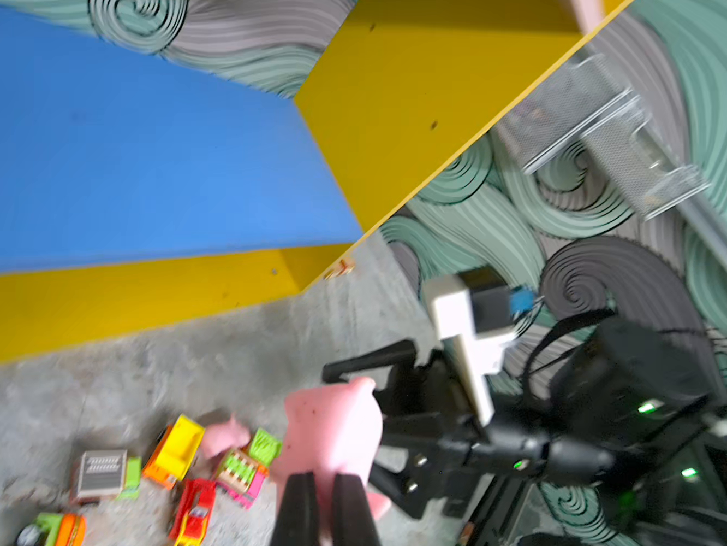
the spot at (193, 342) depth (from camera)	37.2 cm
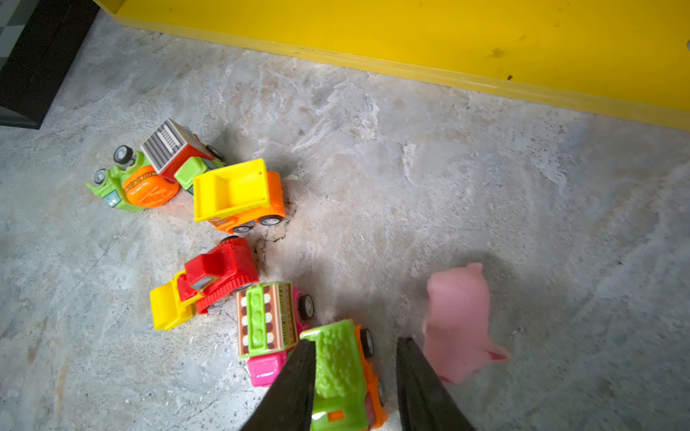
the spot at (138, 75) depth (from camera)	22.8 cm
